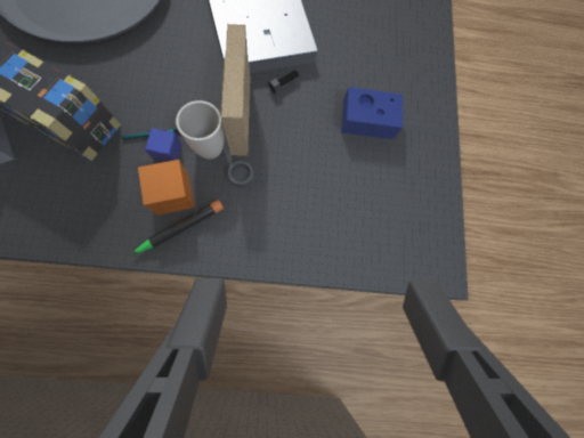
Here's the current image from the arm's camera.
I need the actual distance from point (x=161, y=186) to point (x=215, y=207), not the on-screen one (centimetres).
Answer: About 6.2 cm.
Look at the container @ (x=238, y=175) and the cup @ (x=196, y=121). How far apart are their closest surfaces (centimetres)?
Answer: About 2.1 cm.
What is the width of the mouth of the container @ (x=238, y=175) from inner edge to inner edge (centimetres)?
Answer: About 2.4 cm.
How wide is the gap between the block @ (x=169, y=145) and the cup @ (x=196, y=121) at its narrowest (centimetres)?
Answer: About 1.3 cm.
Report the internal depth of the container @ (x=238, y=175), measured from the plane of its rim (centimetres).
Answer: About 1.2 cm.
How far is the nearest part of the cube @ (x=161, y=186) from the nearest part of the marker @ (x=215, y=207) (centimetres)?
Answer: About 0.8 cm.
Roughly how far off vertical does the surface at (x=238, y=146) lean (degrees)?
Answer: About 0 deg.
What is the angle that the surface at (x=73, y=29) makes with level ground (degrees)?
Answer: About 0 deg.
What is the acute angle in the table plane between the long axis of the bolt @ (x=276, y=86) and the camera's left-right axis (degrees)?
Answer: About 38 deg.
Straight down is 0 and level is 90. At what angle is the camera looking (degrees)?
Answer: About 14 deg.
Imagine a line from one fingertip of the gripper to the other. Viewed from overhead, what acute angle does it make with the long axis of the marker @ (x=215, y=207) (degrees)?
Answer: About 33 deg.
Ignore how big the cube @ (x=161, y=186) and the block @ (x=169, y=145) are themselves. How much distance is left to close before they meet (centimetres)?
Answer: About 1.7 cm.
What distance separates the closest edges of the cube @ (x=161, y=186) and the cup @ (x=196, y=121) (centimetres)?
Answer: About 2.1 cm.
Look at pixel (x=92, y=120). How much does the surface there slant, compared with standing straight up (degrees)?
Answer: About 0 deg.
